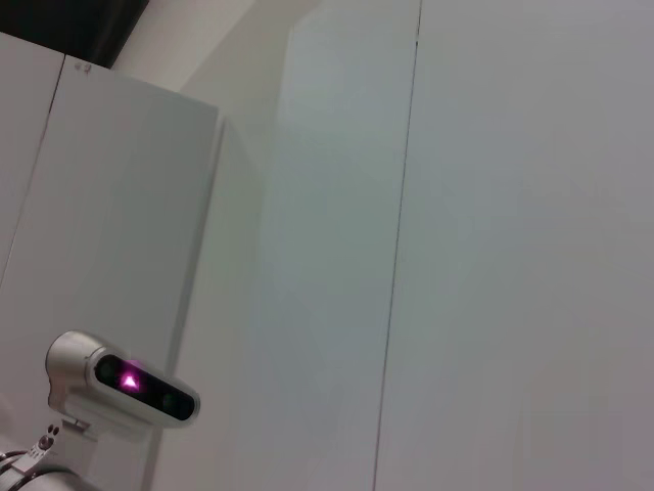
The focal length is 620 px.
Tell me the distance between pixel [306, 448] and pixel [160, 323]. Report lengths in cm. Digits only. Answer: 51.9
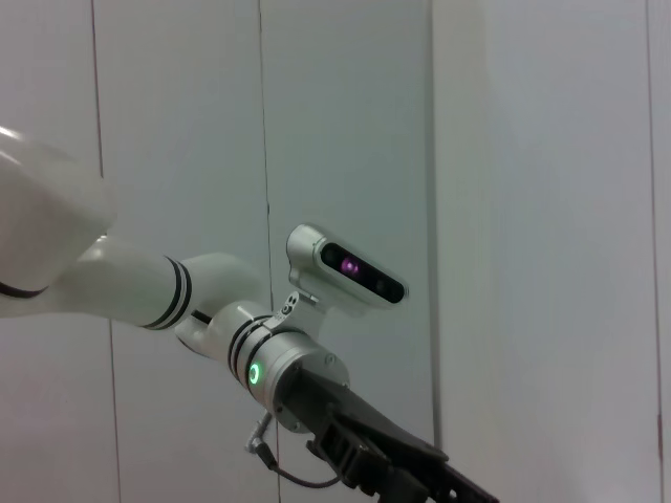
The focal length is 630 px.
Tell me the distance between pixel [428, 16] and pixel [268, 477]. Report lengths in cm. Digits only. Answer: 89.0
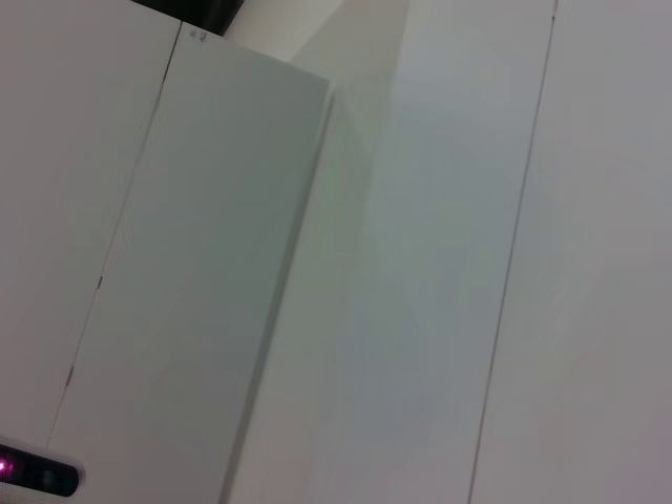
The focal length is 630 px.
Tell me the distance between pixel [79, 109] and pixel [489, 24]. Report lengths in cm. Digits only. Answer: 68.0
